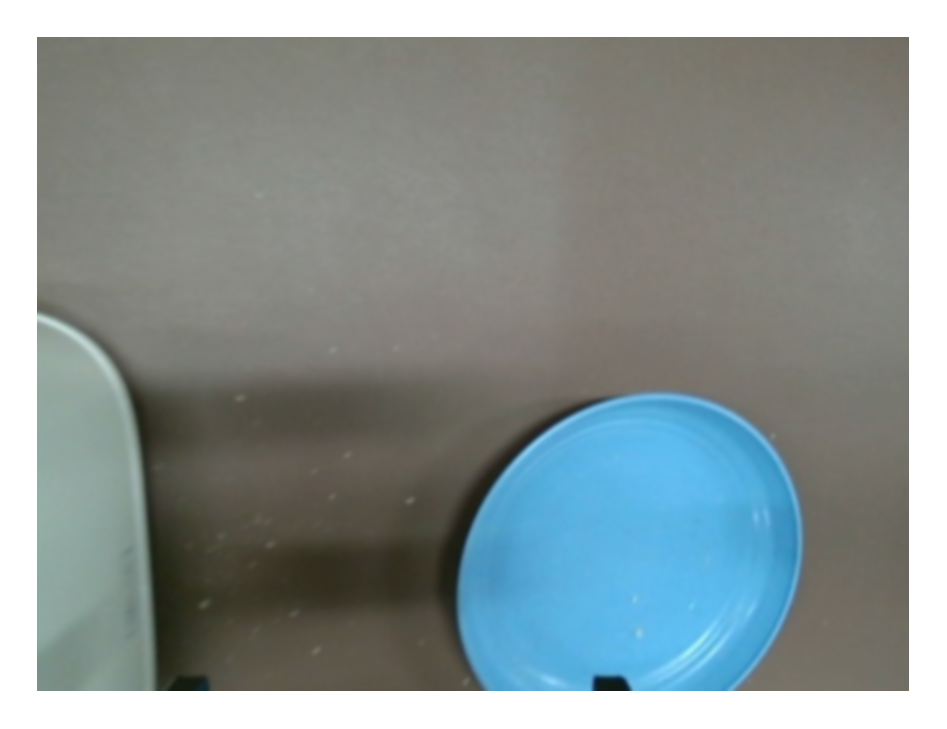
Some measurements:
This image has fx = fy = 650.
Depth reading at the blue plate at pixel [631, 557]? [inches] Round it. 14 inches
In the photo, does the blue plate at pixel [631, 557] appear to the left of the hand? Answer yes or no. No
